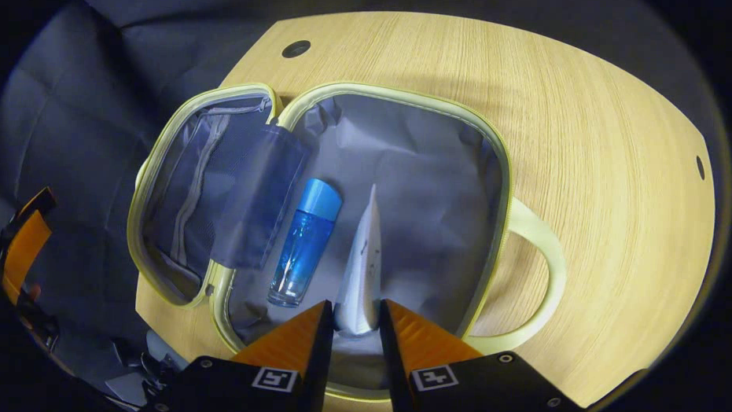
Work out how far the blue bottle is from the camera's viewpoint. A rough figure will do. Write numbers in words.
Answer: twenty-three centimetres
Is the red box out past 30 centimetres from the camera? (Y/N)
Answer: red box not found
